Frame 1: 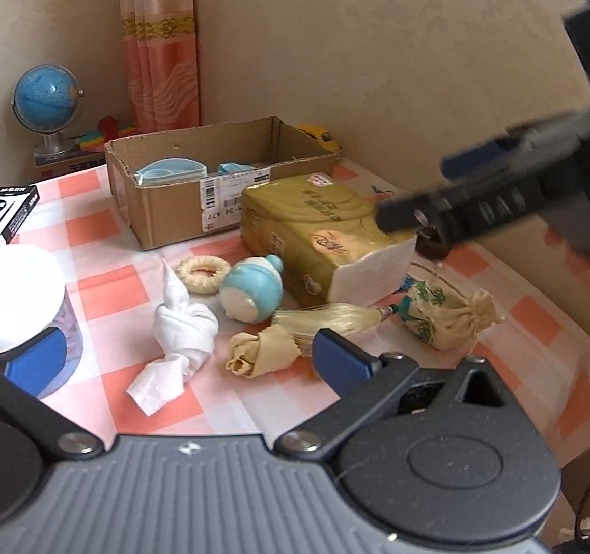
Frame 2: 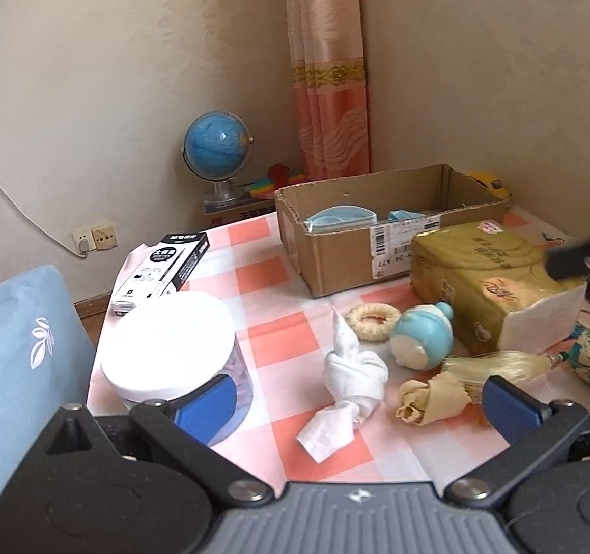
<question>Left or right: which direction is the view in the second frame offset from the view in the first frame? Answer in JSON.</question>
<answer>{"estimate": "left"}</answer>
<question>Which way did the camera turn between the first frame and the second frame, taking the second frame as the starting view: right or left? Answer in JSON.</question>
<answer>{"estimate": "right"}</answer>
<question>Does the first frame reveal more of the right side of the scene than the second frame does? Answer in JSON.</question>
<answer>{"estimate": "yes"}</answer>
